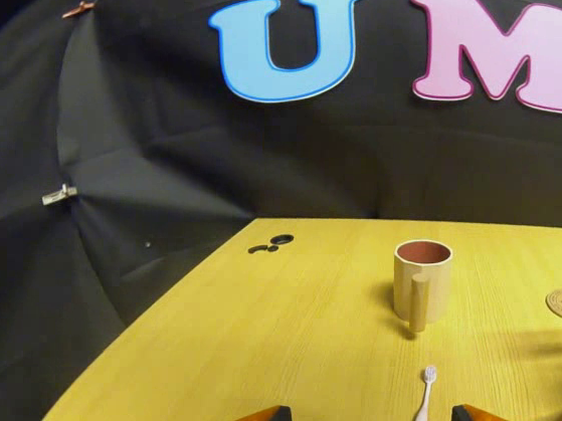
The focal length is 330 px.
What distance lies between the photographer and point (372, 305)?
1.382ft

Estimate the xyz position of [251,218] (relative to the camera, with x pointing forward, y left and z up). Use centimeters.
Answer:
(83.0, 7.6, -2.2)

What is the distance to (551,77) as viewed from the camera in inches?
16.50

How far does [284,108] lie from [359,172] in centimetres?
22.9

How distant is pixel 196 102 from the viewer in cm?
71.1

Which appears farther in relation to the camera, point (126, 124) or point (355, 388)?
point (126, 124)

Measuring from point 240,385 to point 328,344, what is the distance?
0.405 ft

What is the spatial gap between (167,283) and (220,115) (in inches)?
19.15

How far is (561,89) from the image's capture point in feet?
1.372

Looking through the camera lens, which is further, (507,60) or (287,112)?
(287,112)

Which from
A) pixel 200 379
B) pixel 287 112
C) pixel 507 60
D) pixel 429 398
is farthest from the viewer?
pixel 287 112

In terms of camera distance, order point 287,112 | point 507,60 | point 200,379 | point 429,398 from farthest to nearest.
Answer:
point 287,112, point 507,60, point 200,379, point 429,398

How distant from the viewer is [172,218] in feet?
2.616

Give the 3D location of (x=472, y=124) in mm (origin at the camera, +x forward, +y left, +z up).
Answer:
(543, -359, 215)

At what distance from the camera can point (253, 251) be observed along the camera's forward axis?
0.670 metres

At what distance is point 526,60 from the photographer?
0.432 m

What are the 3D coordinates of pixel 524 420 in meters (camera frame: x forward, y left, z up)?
(0.171, -0.215, -0.219)

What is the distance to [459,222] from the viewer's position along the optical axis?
0.662 metres

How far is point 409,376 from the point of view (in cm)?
27.7

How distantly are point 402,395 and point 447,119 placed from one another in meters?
0.564

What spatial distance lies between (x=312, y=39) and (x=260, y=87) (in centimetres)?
15.4

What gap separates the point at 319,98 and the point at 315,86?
0.111 feet

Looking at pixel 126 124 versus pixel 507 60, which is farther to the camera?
pixel 126 124
